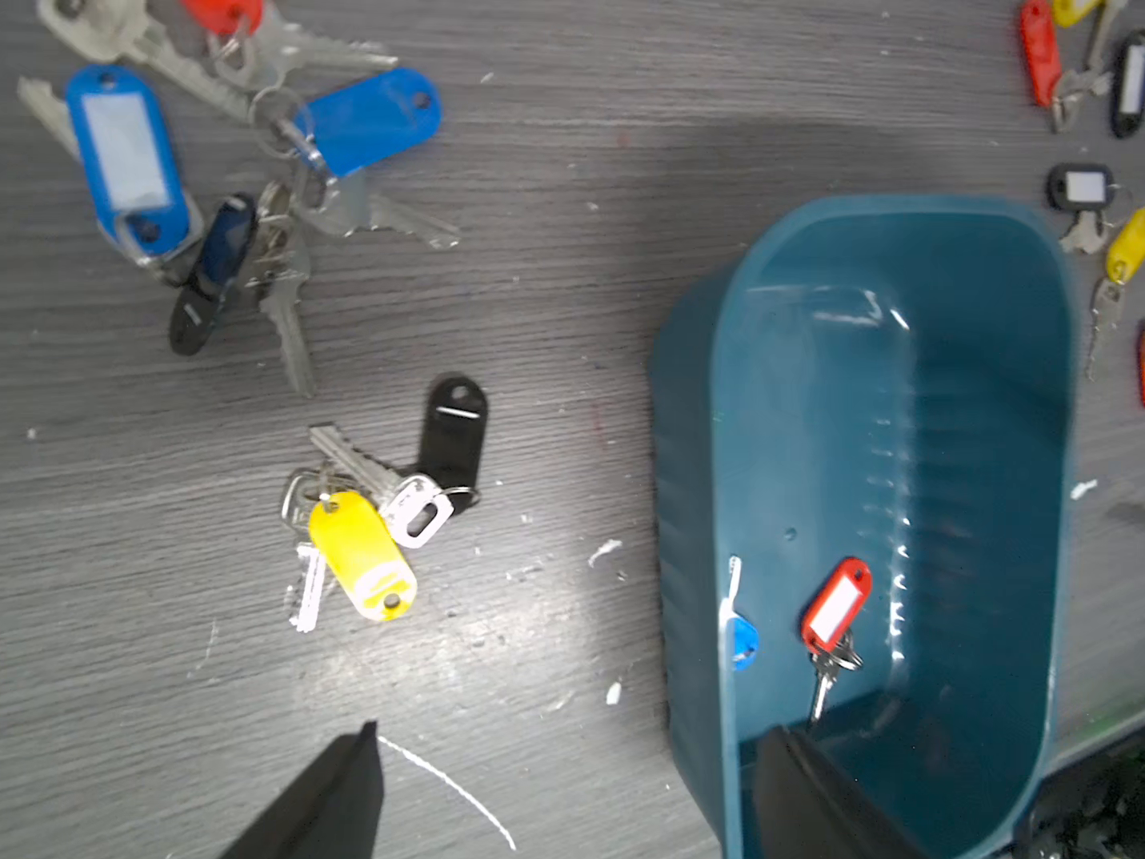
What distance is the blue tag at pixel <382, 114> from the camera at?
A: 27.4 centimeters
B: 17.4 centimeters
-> B
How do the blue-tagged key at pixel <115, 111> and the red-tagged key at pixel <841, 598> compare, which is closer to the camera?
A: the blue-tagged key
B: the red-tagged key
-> A
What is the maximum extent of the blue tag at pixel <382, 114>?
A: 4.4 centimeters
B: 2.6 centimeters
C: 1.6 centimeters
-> A
